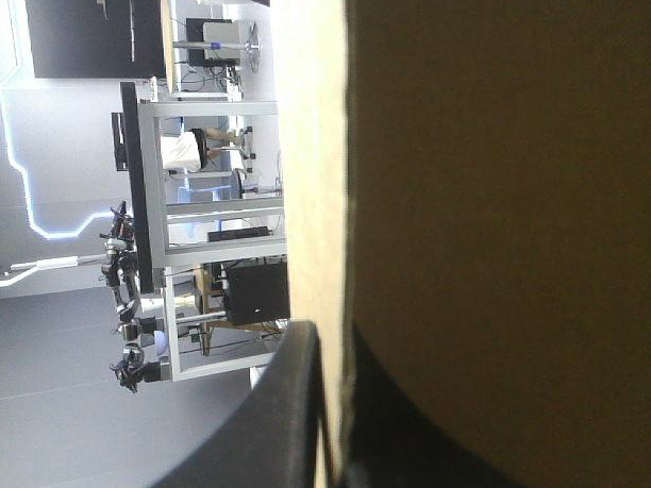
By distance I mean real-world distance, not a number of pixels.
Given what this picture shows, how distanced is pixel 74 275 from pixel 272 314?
2.383m

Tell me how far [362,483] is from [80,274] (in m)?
5.486

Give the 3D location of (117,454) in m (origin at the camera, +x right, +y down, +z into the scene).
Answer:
(-1.230, 1.245, 3.188)

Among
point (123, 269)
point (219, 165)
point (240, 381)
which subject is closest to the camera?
point (123, 269)

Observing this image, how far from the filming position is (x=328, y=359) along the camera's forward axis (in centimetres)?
10.0

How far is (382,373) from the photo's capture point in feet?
0.299

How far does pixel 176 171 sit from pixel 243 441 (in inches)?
229.99

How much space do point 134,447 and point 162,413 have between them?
1.111 feet

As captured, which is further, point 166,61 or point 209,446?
point 166,61

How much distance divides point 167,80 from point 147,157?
3.663 meters

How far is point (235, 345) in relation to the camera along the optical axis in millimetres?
4278

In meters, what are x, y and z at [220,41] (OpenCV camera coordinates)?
(-1.092, -2.112, 5.404)

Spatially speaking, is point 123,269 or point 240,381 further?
point 240,381

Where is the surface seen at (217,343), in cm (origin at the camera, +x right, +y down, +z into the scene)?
(-86.6, 80.1, 425.9)

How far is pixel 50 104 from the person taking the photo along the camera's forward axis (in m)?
4.539

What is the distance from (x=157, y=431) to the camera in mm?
3408

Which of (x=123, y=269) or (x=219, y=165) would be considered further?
(x=219, y=165)

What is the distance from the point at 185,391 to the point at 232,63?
349.0cm

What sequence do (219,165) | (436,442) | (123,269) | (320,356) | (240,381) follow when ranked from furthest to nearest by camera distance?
(219,165) → (240,381) → (123,269) → (320,356) → (436,442)

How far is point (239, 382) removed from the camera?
4021mm

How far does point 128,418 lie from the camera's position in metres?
3.485

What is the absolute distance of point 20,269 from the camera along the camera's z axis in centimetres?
467.4

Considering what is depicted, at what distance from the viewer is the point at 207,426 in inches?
138.60
